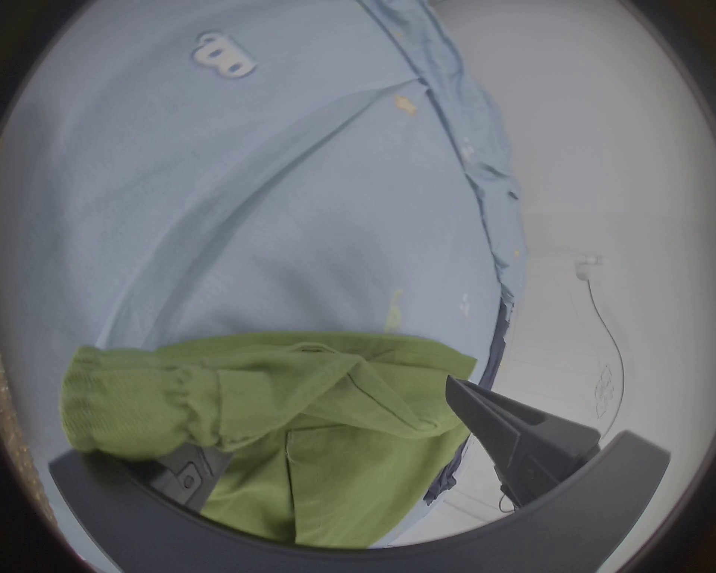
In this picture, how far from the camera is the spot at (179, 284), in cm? 6.5 cm
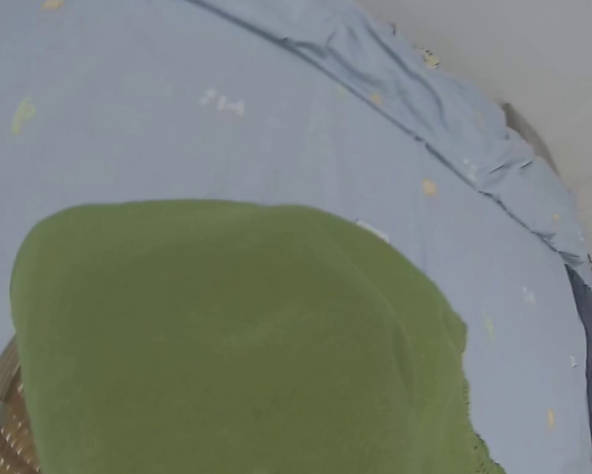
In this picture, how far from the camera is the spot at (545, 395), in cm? 38.7 cm
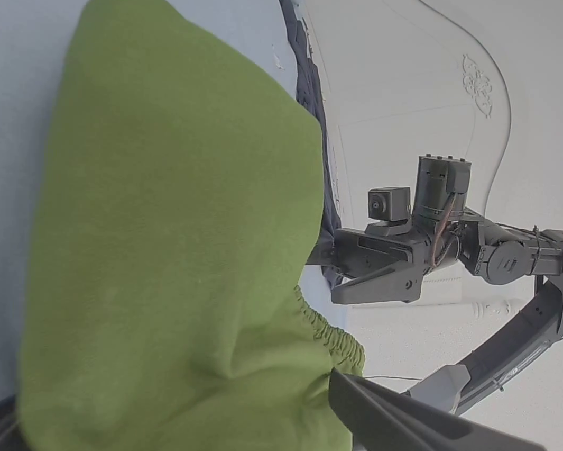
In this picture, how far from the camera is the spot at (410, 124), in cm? 88.0 cm
